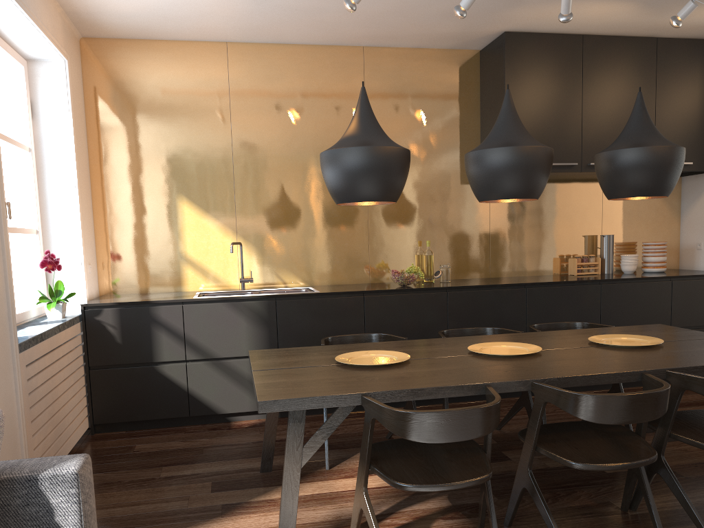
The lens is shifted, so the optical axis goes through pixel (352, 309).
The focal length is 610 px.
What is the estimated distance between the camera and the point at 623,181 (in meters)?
2.92

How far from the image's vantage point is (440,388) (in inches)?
91.9

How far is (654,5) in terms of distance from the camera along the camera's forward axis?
419 centimetres

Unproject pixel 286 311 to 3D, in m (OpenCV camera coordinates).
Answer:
(-0.46, 0.01, 4.26)

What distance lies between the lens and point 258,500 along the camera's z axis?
297 centimetres

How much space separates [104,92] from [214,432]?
2649 mm

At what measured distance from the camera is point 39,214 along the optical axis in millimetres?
4054

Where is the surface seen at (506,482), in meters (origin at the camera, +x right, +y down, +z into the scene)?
(0.78, 0.88, 3.08)

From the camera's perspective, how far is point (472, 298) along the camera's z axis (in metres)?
4.52

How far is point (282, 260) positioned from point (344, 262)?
509mm

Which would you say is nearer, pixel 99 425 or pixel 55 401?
pixel 55 401

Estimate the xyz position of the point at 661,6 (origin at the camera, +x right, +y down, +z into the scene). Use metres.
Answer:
(2.14, -2.10, 4.21)

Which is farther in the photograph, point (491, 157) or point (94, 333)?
point (94, 333)

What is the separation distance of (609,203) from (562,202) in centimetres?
46

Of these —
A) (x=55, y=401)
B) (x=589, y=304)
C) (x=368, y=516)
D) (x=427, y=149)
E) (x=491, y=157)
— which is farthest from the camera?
(x=427, y=149)

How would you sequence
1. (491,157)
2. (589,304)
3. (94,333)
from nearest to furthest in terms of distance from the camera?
1. (491,157)
2. (94,333)
3. (589,304)

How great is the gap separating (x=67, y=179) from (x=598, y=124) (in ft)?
13.1

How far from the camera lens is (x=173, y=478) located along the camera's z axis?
10.8ft

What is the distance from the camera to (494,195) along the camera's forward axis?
110 inches

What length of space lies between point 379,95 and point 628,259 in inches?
101

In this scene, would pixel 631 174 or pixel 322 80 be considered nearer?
pixel 631 174

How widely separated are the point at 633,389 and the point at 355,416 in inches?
89.7

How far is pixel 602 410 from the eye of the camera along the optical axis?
218 centimetres
